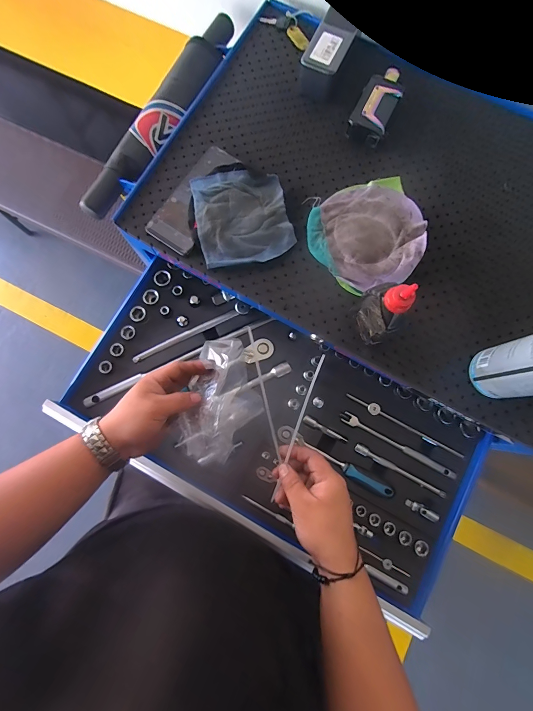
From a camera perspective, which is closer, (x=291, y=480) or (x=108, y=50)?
(x=291, y=480)

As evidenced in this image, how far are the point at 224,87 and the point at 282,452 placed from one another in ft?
1.814

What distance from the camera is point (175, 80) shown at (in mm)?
540

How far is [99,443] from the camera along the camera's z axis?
35.5cm

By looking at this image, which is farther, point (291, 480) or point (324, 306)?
point (324, 306)

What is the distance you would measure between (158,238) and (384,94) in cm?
38.8

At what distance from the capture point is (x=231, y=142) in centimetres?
48.7

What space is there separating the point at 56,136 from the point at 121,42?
0.602 metres

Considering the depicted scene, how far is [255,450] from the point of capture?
46.9cm

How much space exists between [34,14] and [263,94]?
108.0 centimetres

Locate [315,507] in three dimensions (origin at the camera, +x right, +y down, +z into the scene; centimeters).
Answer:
(5.3, 16.6, 34.7)

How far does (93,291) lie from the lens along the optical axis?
1503 millimetres

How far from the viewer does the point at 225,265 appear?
44.6cm

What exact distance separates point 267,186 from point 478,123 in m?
0.349

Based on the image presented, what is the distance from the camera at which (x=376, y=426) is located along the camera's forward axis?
49.2 centimetres

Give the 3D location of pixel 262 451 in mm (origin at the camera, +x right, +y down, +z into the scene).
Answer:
(-7, 144, 474)

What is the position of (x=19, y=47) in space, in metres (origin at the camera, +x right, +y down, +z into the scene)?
(-0.881, -1.094, 1.149)

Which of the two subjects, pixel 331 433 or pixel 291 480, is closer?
pixel 291 480

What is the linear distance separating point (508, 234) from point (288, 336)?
0.344 meters

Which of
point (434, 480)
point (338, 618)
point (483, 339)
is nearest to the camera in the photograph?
point (338, 618)

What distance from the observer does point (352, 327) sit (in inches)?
17.20

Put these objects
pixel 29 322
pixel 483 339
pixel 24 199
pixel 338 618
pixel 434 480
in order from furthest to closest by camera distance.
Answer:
pixel 29 322
pixel 24 199
pixel 434 480
pixel 483 339
pixel 338 618

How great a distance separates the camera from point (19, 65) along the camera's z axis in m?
1.285
